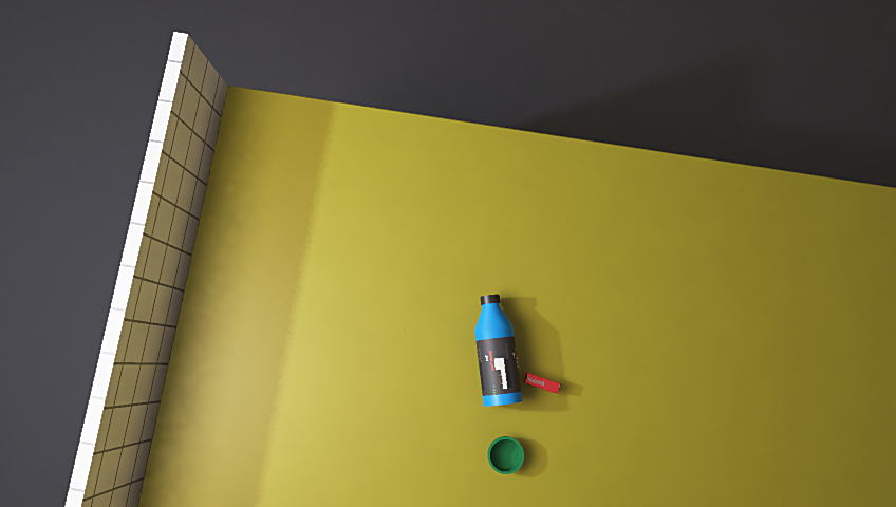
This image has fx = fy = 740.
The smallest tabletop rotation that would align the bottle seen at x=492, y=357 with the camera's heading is 7°.
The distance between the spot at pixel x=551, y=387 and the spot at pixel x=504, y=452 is 0.123 m.
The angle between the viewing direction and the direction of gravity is 9°.
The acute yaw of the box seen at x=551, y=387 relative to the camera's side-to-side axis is 19°.
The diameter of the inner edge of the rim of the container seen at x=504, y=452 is 0.047 m.
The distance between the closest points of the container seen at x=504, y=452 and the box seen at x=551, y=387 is 0.084 m.
